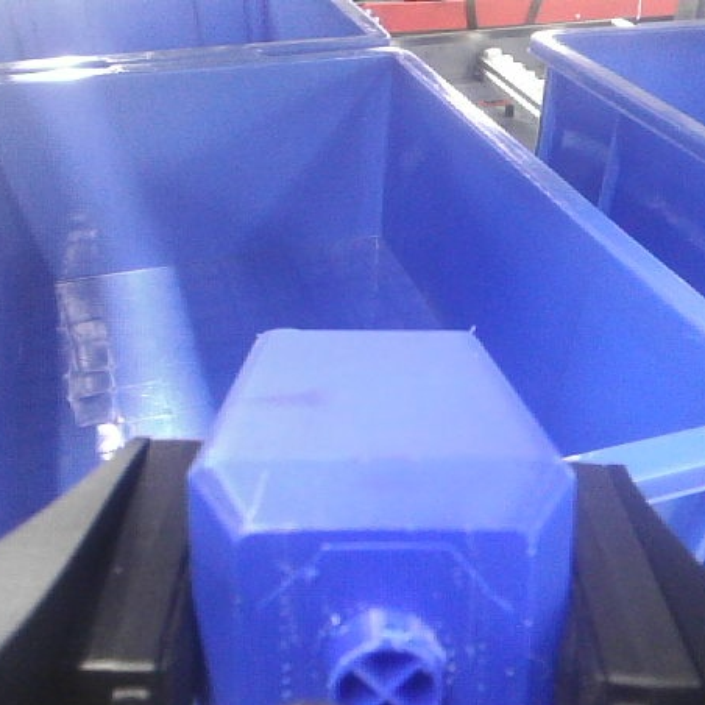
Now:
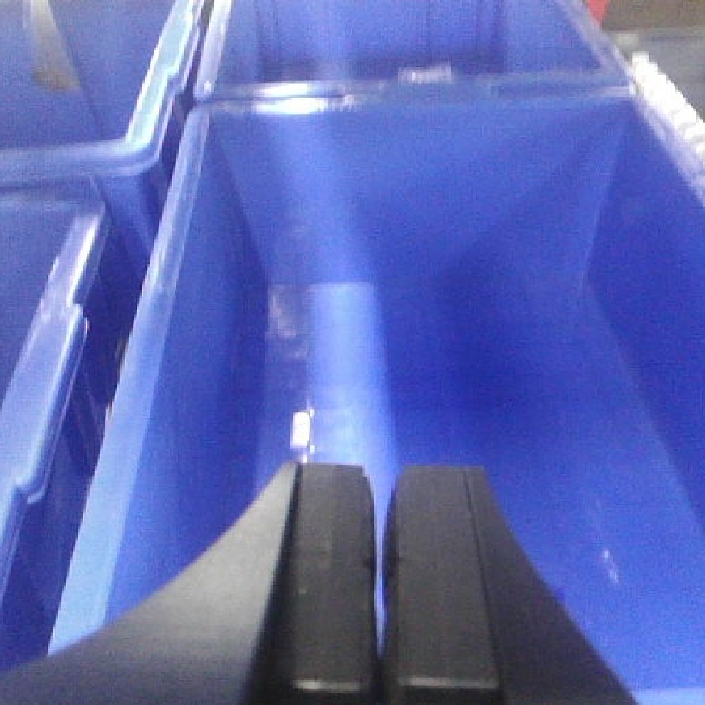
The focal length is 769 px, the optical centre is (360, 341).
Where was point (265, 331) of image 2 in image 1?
[57, 325]
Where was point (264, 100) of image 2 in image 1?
[22, 73]
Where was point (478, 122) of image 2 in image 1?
[253, 83]
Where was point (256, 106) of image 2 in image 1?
[13, 78]
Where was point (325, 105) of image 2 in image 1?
[89, 73]
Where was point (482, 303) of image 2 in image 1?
[286, 271]
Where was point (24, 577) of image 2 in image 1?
out of view
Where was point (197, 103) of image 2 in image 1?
out of view
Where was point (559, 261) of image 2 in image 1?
[354, 224]
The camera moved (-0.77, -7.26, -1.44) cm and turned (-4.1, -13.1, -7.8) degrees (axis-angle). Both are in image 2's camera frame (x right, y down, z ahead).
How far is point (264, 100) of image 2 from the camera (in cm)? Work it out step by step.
Match in image 1: (22, 73)
Lens distortion: small
Without the rotation = (22, 73) rotated by (4.1, 13.1, 7.8) degrees = (249, -1)
Disparity in y = -1 - 100 = -101 px
Pixels from centre = -1 - 341 = -342 px
Depth = (focal length × move down - pixels from centre × move ahead) / disparity = (769 × (-7.26) - (-342) × (-1.44)) / (-101) = (-5582.94 - 492.48) / (-101) = -6075.42 / (-101) = 60.2 cm
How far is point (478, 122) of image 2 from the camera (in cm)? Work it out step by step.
Match in image 1: (253, 83)
Lens distortion: small
Without the rotation = (253, 83) rotated by (4.1, 13.1, 7.8) degrees = (470, 20)
Disparity in y = 20 - 122 = -102 px
Pixels from centre = 20 - 341 = -321 px
Depth = (focal length × move down - pixels from centre × move ahead) / disparity = (769 × (-7.26) - (-321) × (-1.44)) / (-102) = (-5582.94 - 462.24) / (-102) = -6045.18 / (-102) = 59.3 cm
